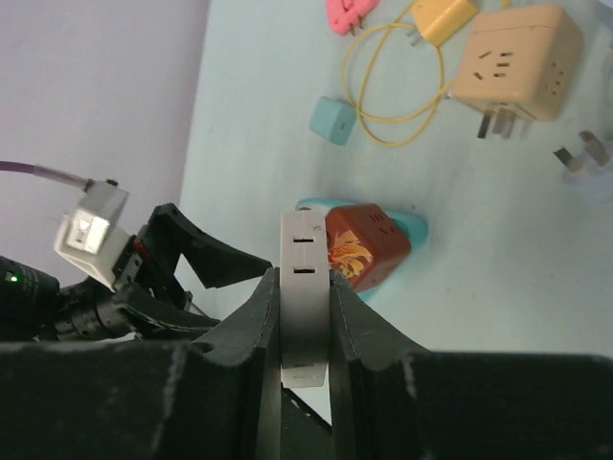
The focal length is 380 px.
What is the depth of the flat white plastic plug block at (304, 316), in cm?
13.5
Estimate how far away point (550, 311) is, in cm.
25.3
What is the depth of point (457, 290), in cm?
30.5
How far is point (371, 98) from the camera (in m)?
0.394
